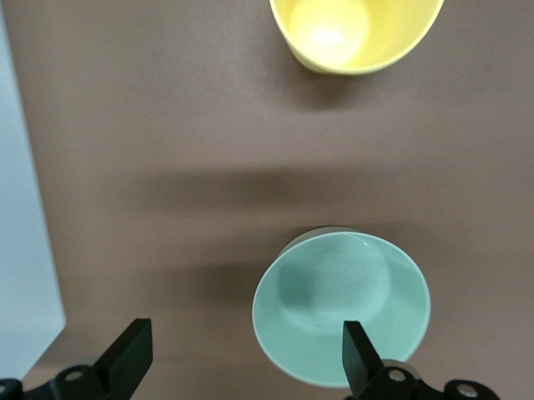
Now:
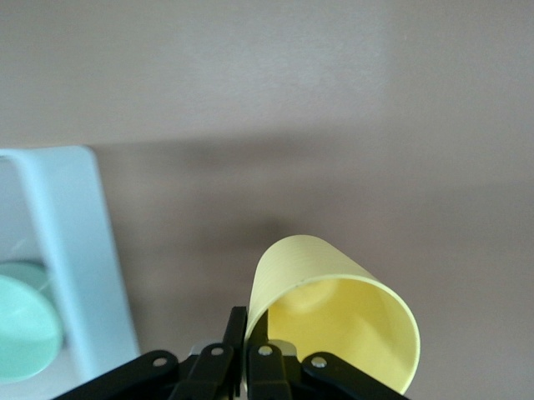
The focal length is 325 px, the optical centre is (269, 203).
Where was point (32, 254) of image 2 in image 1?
out of view
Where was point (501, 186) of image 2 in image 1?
out of view
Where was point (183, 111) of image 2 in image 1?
out of view
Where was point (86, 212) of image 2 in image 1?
out of view
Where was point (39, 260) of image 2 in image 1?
out of view
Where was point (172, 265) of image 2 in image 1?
[106, 128]
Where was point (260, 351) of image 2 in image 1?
on the gripper
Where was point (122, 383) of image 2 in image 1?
on the gripper
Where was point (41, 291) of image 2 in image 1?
out of view
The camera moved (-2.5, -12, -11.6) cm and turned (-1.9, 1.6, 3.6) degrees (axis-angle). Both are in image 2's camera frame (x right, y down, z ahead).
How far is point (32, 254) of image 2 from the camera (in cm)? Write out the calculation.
Match in image 1: out of view, so can't triangulate
Depth by eye ≈ 33.4 cm
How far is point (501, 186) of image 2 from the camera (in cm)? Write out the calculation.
Match in image 1: out of view, so can't triangulate
Depth by eye ≈ 32.6 cm
